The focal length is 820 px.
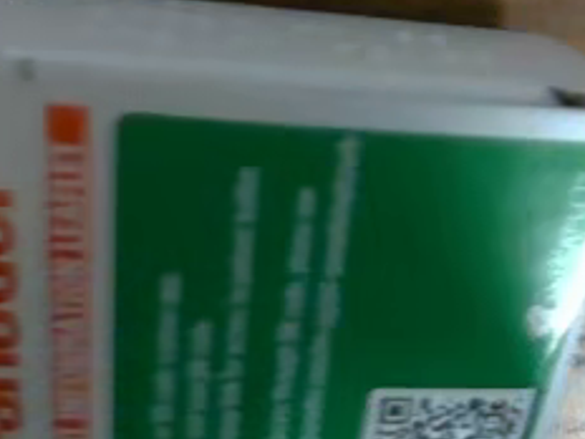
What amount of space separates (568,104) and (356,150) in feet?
0.051

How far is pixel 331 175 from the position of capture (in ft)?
0.187

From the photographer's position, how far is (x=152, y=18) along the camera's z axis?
0.215ft

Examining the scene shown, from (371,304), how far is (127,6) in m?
0.032

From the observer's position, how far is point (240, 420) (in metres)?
0.064

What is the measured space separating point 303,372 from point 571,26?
1.66 inches

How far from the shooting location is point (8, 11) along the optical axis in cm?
6.3

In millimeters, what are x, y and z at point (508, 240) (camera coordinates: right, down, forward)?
(16, 2, 61)

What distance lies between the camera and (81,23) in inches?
2.40

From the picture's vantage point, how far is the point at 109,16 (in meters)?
0.065

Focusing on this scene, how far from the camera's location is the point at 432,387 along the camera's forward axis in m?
0.065

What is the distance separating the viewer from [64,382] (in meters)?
0.061

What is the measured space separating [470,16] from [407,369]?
0.034 meters

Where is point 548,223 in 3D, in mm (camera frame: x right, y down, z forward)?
(19, 0, 61)

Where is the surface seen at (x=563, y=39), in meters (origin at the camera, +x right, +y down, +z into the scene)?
(0.026, -0.017, 0.079)

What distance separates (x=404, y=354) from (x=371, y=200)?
1.3 centimetres

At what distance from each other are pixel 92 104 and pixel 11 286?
0.015 m

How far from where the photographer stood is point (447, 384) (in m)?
0.065
